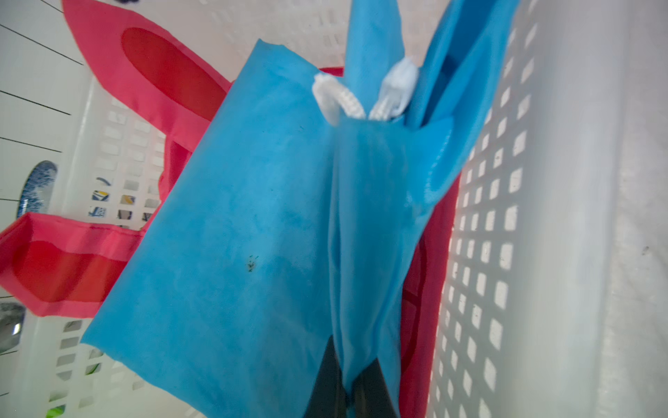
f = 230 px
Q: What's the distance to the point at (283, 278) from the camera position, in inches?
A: 4.6 inches
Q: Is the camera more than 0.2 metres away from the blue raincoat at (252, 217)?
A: Nope
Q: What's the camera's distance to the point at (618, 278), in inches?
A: 4.0 inches
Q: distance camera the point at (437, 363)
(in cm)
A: 15.2 centimetres
